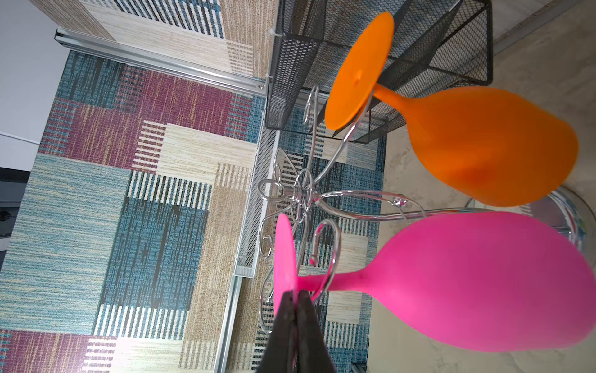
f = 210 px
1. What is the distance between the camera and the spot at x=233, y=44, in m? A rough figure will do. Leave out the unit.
0.50
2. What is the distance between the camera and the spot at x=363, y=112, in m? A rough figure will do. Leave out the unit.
0.13
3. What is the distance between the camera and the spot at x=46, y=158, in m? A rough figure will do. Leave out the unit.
0.53
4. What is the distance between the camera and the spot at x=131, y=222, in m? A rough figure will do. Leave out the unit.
0.56
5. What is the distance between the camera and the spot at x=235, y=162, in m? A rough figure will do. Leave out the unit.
0.63
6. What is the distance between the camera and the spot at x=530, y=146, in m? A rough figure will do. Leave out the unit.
0.14
